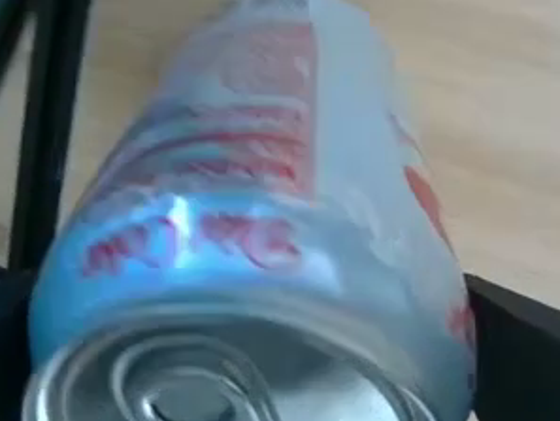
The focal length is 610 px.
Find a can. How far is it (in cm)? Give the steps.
Position in the image: (249, 395)
Endpoints: (48, 255), (453, 255)
Size in pixels = 453 - 48 = 405 px
True size ≈ 5.9 cm
Distance = focal length * true size / size in pixels = 610 * 5.9 / 405 = 8.9 cm
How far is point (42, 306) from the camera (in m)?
0.085
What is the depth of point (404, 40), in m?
0.165
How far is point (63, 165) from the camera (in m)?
0.210
